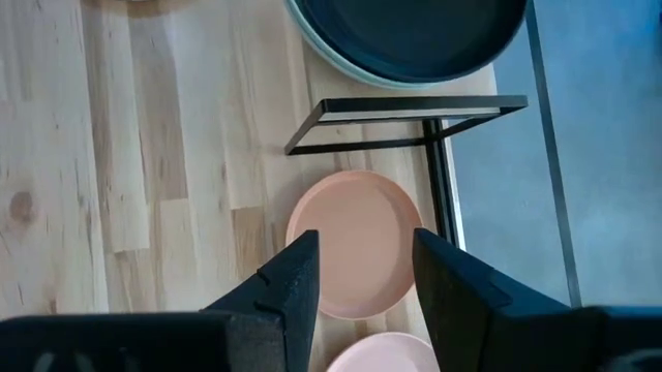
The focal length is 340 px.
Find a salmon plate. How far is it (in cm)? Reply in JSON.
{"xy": [356, 243], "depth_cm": 43.9}
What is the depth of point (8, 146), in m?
0.33
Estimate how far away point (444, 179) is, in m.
0.47
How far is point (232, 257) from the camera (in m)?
0.39
